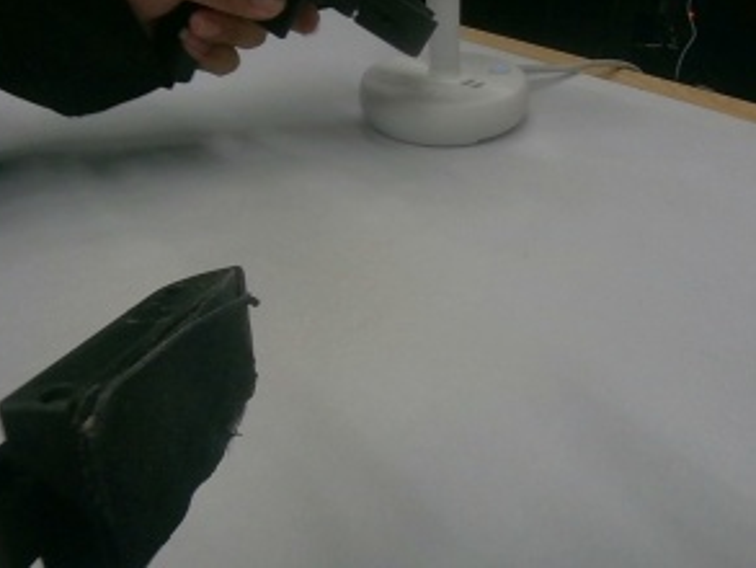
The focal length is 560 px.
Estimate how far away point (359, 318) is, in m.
0.233
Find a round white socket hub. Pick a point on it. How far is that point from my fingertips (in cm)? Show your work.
Where the fingertips would meet: pixel (510, 290), depth ≈ 11.2 cm
Round white socket hub: pixel (432, 109), depth ≈ 34.7 cm
Ahead = object depth − fingertip depth = 34.7 − 11.2 = 23.5 cm
Right of the fingertips ≈ -3.0 cm
Down from the fingertips ≈ -9.8 cm
Straight-line distance = √(ahead² + right² + down²) = √(23.5² + (-3.0)² + (-9.8)²) = 25.6 cm
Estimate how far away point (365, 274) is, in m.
0.258
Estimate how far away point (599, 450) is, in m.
0.184
